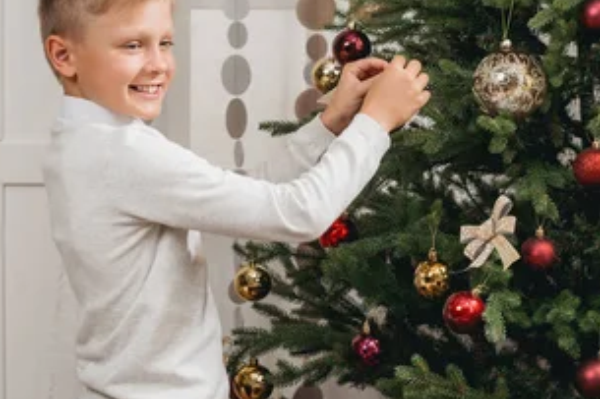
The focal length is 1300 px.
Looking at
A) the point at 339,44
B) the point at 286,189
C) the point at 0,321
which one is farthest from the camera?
the point at 0,321

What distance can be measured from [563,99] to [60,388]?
4.94ft

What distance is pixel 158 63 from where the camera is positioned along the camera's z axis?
209 centimetres

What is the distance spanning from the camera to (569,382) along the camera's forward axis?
87.6 inches

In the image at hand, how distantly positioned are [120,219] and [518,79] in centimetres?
65

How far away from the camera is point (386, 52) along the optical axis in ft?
7.92

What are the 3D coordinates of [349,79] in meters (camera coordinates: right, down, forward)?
(0.08, -0.19, 2.05)

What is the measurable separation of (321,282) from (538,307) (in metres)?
0.52

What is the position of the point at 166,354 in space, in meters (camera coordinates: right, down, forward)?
(-0.21, 0.24, 2.04)

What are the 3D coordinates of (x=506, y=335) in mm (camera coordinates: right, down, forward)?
(351, 230, 2198)

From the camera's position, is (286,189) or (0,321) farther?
(0,321)

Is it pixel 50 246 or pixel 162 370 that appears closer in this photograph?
pixel 162 370

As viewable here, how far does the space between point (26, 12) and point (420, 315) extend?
1301 millimetres

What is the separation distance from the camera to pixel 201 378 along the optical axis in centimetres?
207

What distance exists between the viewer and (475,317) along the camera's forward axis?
202 cm

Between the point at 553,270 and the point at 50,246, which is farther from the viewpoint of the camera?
the point at 50,246

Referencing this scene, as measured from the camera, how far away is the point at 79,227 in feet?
6.68

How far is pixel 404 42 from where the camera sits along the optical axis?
7.71ft

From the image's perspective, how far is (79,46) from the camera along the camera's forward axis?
6.89ft

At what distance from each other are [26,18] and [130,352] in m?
1.30

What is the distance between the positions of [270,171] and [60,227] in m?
0.36

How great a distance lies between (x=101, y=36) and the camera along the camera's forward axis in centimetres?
208

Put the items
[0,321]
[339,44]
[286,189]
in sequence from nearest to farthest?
[286,189], [339,44], [0,321]
